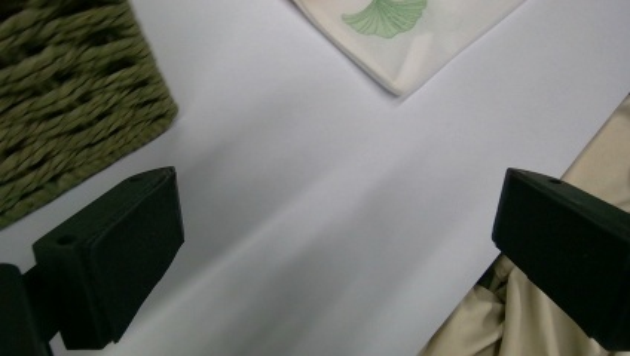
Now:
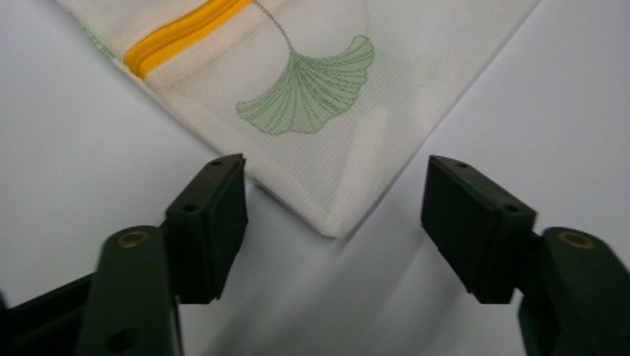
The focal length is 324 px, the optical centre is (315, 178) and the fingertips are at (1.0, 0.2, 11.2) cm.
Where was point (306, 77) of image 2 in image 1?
[384, 9]
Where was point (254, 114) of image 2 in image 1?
[352, 22]
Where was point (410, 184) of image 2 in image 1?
[443, 80]
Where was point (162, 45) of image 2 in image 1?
out of view
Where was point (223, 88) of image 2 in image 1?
[334, 3]
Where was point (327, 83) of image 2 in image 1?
[397, 14]
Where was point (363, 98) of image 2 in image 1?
[418, 25]
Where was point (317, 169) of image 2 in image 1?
[388, 58]
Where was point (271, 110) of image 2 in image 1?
[363, 22]
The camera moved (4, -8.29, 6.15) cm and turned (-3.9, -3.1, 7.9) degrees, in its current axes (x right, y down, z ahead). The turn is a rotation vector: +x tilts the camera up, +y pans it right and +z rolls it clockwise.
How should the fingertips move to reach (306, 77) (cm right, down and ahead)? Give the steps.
Match in image 1: (384, 9)
Lens distortion: small
Without the rotation = (384, 9) rotated by (3.9, 3.1, -7.9) degrees = (379, -32)
Shift in y = -32 − 77 = -109 px
Pixels from centre = -32 − 178 = -210 px
Depth = (focal length × move down − pixels from centre × move ahead) / shift = (324 × (-8.29) − (-210) × 6.15) / (-109) = (-2685.96 − (-1291.5)) / (-109) = -1394.46 / (-109) = 12.8 cm
Right of the camera = (x − centre x) × depth / focal length = (306 − 315) × 12.8 / 324 = -0.4 cm
Down from the camera = (y − centre y) × depth / focal length = (77 − 178) × 12.8 / 324 = -4.0 cm
Offset = (right, down, depth) − fingertips = (-0.4, -4.0, 12.8) − (1.0, 0.2, 11.2) = (-1.4, -4.2, 1.6) cm
Would the fingertips close on that exact spot? no
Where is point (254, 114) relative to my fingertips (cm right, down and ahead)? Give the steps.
Match in image 1: (352, 22)
Lens distortion: small
Without the rotation = (352, 22) rotated by (3.9, 3.1, -7.9) degrees = (347, -12)
Shift in y = -12 − 114 = -126 px
Pixels from centre = -12 − 178 = -190 px
Depth = (focal length × move down − pixels from centre × move ahead) / shift = (324 × (-8.29) − (-190) × 6.15) / (-126) = (-2685.96 − (-1168.5)) / (-126) = -1517.46 / (-126) = 12.0 cm
Right of the camera = (x − centre x) × depth / focal length = (254 − 315) × 12.0 / 324 = -2.3 cm
Down from the camera = (y − centre y) × depth / focal length = (114 − 178) × 12.0 / 324 = -2.4 cm
Offset = (right, down, depth) − fingertips = (-2.3, -2.4, 12.0) − (1.0, 0.2, 11.2) = (-3.3, -2.6, 0.8) cm
Would the fingertips close on that exact spot? no
